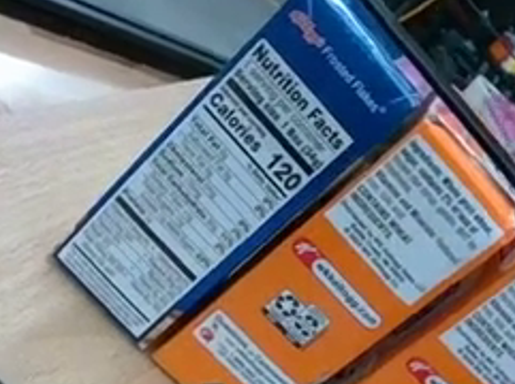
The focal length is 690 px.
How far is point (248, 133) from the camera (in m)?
0.179
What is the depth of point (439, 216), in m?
0.178
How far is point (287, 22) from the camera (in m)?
0.165
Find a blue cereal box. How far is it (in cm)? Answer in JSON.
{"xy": [310, 99], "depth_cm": 17.1}
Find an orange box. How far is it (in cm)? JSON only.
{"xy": [424, 216], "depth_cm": 17.9}
